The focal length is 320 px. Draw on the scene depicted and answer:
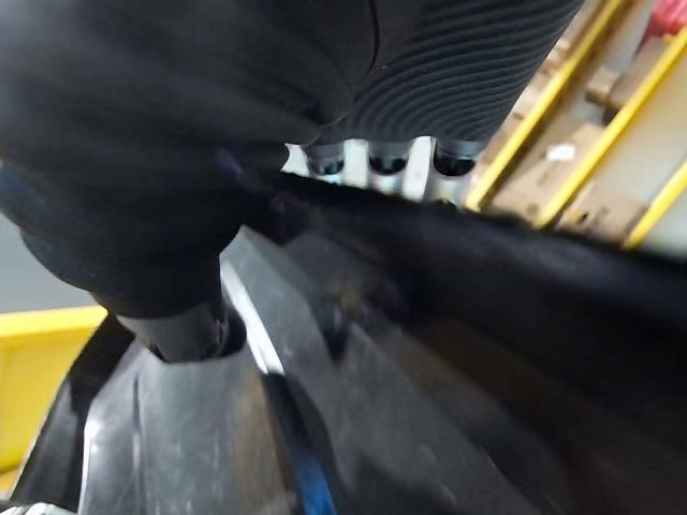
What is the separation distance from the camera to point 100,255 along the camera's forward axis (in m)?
0.081

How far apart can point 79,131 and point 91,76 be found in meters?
0.013

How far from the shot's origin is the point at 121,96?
6.6cm

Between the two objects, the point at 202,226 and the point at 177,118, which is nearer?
the point at 177,118

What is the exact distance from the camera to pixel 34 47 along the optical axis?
0.056 m

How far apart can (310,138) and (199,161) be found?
2.6 centimetres

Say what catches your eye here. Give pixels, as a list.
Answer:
- housing (430, 374)

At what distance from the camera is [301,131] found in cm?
7.0

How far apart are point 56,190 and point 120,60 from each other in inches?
1.57

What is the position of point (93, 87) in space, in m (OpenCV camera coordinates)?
(-0.047, -0.036, 0.063)

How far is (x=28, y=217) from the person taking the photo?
8.4 cm

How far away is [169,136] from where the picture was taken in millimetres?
63

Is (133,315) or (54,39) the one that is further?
(133,315)

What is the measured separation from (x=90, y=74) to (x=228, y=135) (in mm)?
29

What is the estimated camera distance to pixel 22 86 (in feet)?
0.203

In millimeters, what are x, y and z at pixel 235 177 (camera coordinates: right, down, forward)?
(-21, -21, 71)

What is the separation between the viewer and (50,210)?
0.084 meters
